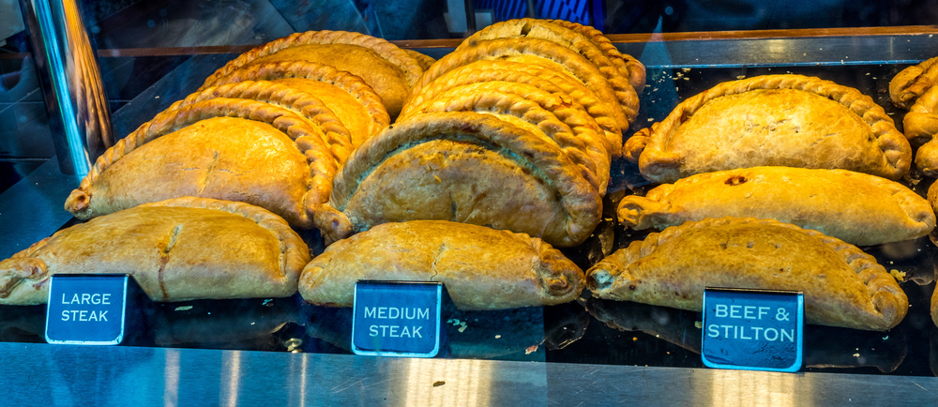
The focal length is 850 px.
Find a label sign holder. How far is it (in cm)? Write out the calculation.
Pixel: (753, 329)
Edges: (703, 324), (803, 334)
Size in pixels = √((803 - 703)² + (334 - 324)²) = 100 px
Physical size ≈ 5.9 cm
Distance = focal length × physical size / size in pixels = 850 × 5.9 / 100 = 50.1 cm
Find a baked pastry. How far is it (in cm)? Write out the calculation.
Pixel: (752, 267)
Edges: (589, 270), (904, 293)
Size in pixels = √((904 - 589)² + (293 - 270)²) = 316 px
Physical size ≈ 20.9 cm
Distance = focal length × physical size / size in pixels = 850 × 20.9 / 316 = 56.2 cm
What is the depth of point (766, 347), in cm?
49.7
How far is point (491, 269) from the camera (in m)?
0.581
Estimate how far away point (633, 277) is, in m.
0.589
